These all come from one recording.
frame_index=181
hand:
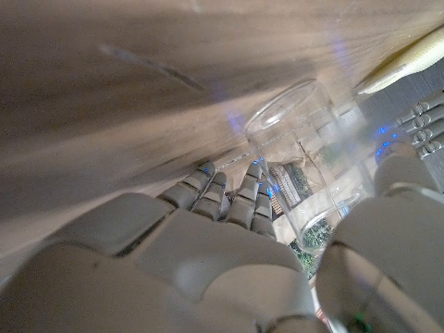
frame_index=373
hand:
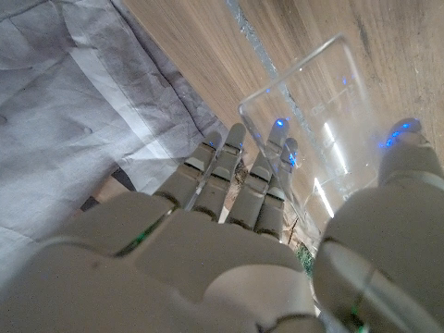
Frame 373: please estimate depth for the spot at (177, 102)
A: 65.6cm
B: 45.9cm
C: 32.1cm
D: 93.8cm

B

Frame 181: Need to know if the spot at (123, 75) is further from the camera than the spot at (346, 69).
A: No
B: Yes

A

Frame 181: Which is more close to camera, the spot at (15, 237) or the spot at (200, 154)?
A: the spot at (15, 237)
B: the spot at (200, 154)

A

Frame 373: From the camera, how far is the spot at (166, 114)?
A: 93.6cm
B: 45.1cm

B

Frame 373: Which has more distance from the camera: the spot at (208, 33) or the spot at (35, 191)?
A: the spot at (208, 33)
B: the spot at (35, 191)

B

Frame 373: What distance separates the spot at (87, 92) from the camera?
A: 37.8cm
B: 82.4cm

A

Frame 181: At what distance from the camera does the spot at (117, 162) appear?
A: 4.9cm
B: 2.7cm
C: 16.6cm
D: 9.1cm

D

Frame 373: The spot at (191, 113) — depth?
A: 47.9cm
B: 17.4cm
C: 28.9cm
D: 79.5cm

A

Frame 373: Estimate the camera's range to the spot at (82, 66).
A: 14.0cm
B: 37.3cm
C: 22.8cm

B

